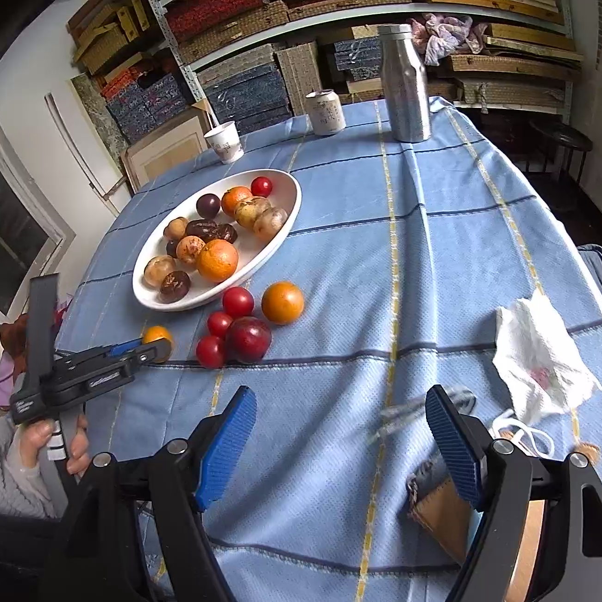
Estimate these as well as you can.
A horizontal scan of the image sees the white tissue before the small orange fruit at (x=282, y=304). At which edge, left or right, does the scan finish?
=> left
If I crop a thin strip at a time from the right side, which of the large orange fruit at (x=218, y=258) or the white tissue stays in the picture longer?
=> the large orange fruit
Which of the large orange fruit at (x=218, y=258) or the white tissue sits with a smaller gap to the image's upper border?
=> the large orange fruit
